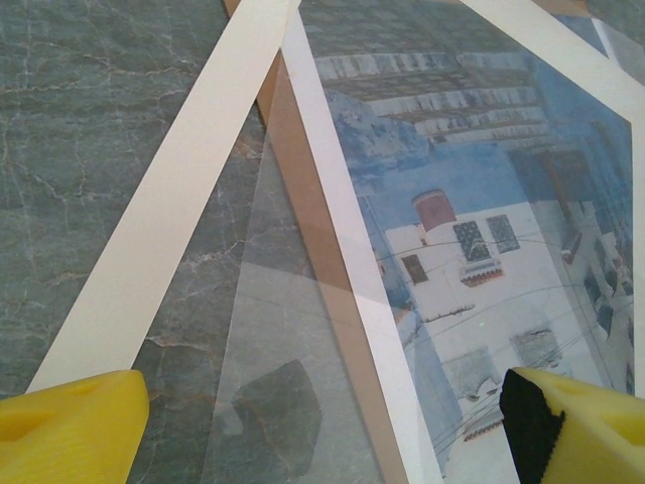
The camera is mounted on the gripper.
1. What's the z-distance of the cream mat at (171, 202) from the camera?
approximately 15.2cm
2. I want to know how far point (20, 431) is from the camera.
approximately 7.3cm
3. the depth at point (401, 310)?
approximately 17.9cm
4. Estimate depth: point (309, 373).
approximately 15.5cm
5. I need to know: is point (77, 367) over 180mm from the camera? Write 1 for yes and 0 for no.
0
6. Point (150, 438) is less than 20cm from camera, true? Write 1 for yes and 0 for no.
1
